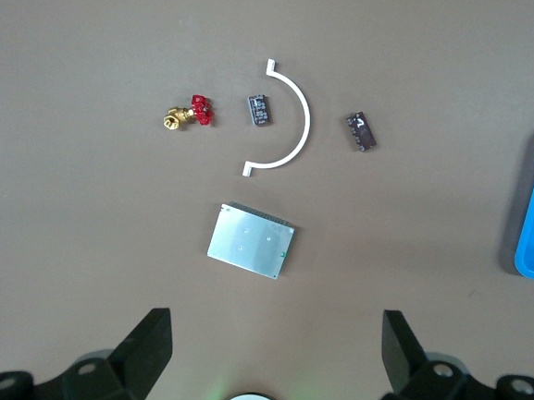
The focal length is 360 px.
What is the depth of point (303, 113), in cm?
61.4
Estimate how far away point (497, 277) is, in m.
0.64
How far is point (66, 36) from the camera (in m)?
0.61
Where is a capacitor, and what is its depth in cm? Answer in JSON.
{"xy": [260, 113], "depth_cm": 59.3}
